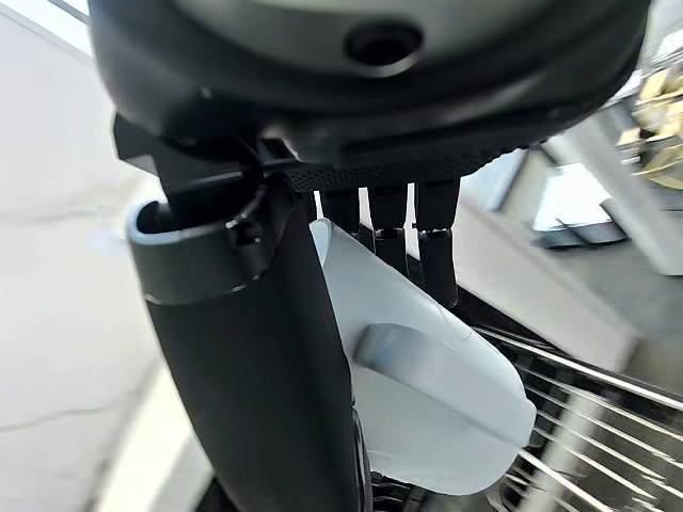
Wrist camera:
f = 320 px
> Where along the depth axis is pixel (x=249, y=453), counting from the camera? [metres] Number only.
0.061
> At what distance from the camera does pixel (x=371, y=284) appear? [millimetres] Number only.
97
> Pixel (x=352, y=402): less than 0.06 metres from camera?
Nope
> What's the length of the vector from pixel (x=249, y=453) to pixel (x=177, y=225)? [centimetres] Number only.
4.4
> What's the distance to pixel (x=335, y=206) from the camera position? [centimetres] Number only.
13.9
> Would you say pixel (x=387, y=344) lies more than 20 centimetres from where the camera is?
Nope
